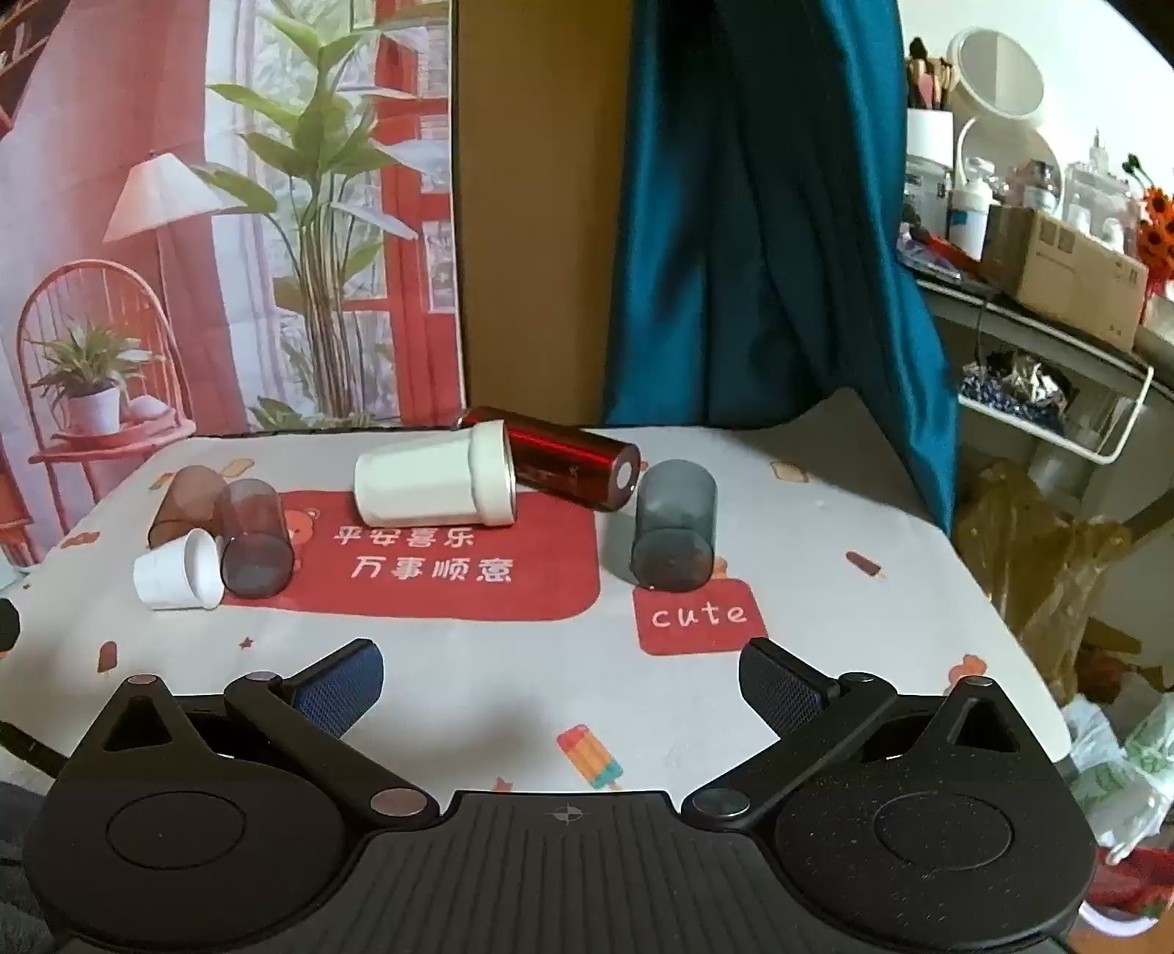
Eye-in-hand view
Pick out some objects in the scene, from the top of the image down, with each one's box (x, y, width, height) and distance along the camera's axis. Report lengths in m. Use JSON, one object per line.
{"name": "blue curtain", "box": [605, 0, 352, 530], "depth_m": 0.510}
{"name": "white cylindrical container", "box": [906, 109, 49, 61], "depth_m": 0.529}
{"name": "white cylindrical container", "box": [949, 179, 44, 81], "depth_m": 0.530}
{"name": "white paper cup", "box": [354, 420, 162, 107], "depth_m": 0.436}
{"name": "transparent grey cup", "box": [630, 459, 87, 133], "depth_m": 0.384}
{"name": "transparent brown cup", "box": [147, 465, 80, 85], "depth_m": 0.414}
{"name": "transparent brown cup", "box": [216, 478, 79, 121], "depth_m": 0.381}
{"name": "white paper cup", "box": [133, 528, 92, 82], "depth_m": 0.345}

